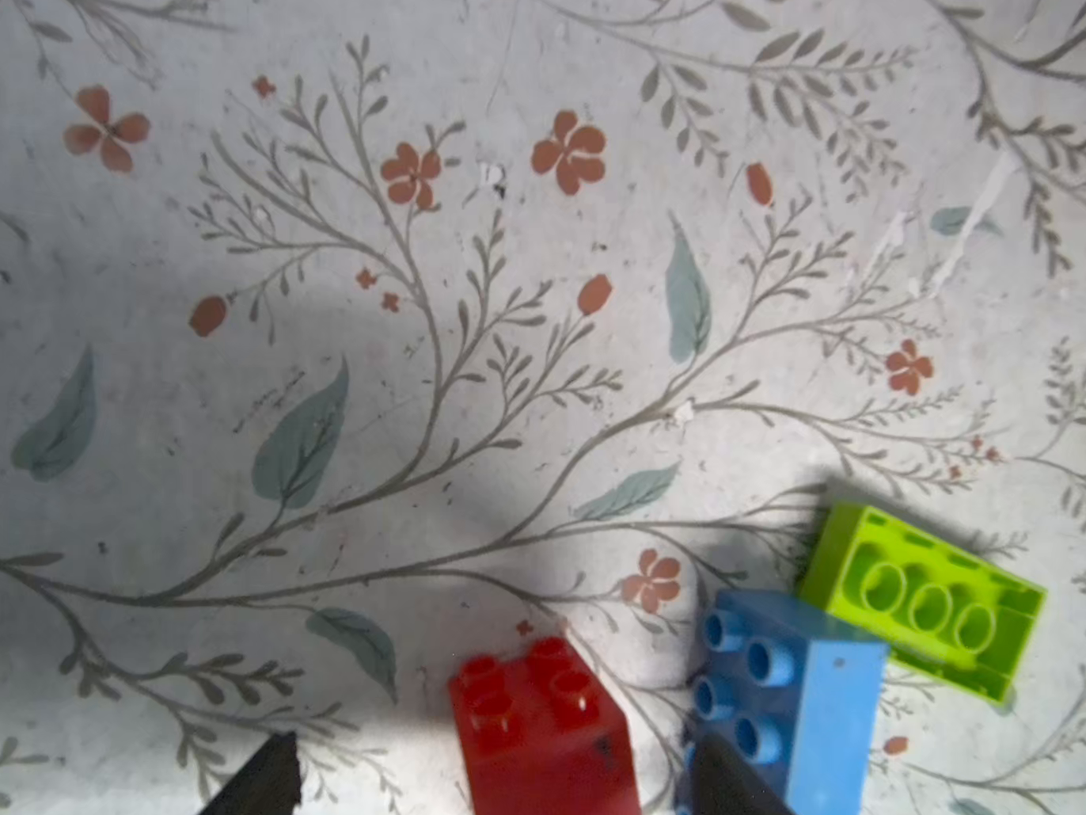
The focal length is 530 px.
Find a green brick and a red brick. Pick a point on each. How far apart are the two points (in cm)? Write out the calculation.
Green brick: pixel (924, 600), depth ≈ 14.0 cm
Red brick: pixel (545, 777), depth ≈ 9.7 cm
Offset in the image plane ≈ 10.6 cm
Depth offset = 14.0 - 9.7 = 4.3 cm
Straight-line distance = √(offset in the image plane² + depth offset²) = √(10.6² + 4.3²) = 11.4 cm
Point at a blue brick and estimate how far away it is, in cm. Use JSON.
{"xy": [799, 729], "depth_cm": 10.8}
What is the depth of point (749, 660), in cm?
11.5
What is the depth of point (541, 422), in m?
0.124
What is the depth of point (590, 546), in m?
0.129
